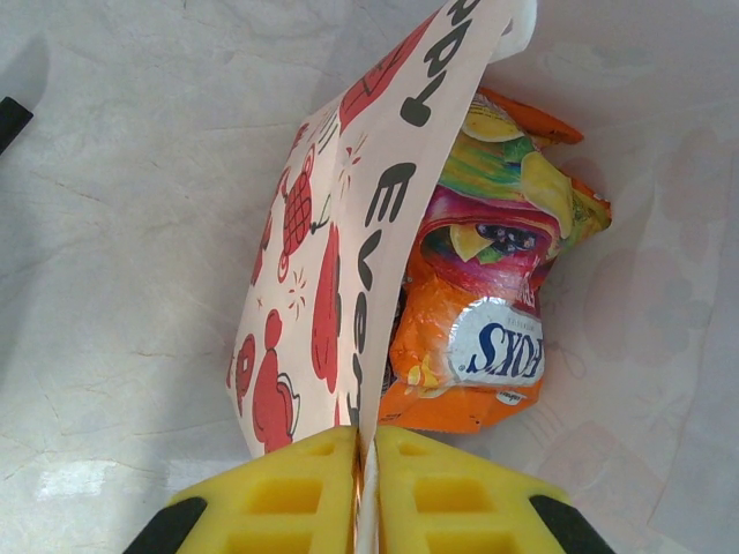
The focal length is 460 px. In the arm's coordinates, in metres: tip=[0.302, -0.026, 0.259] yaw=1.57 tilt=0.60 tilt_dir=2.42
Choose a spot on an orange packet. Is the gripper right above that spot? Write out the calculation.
Orange packet: at (473, 358)
Spot straight below the gripper: (220, 326)
Offset right in the image ≈ 0.062 m
Offset up in the image ≈ 0.006 m, after correcting for the viewing angle (in raw pixels, the point is below the landing spot)
Image right, in the arm's axes = (cos(yaw), sin(yaw)) = (cos(1.57), sin(1.57)) = (0.001, 1.000)
Image up, in the arm's axes = (-sin(yaw), cos(yaw)) = (-1.000, 0.001)
Move = offset right · image right + offset up · image up = 0.062 · (0.001, 1.000) + 0.006 · (-1.000, 0.001) = (-0.006, 0.062) m
New position = tip + move = (0.302, -0.026) + (-0.006, 0.062) = (0.296, 0.036) m
Length of the move = √((-0.006)² + 0.062²) = 0.062 m
Lined up (within 0.02 m)? 0.062 ≥ 0.02, so no
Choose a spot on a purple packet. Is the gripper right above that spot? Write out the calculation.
Purple packet: at (485, 237)
Spot straight below the gripper: (220, 326)
Offset right in the image ≈ 0.075 m
Offset up in the image ≈ 0.050 m
Image right, in the arm's axes = (cos(yaw), sin(yaw)) = (cos(1.57), sin(1.57)) = (0.001, 1.000)
Image up, in the arm's axes = (-sin(yaw), cos(yaw)) = (-1.000, 0.001)
Move = offset right · image right + offset up · image up = 0.075 · (0.001, 1.000) + 0.050 · (-1.000, 0.001) = (-0.050, 0.075) m
New position = tip + move = (0.302, -0.026) + (-0.050, 0.075) = (0.252, 0.049) m
Length of the move = √((-0.050)² + 0.075²) = 0.090 m
Lined up (within 0.02 m)? 0.090 ≥ 0.02, so no
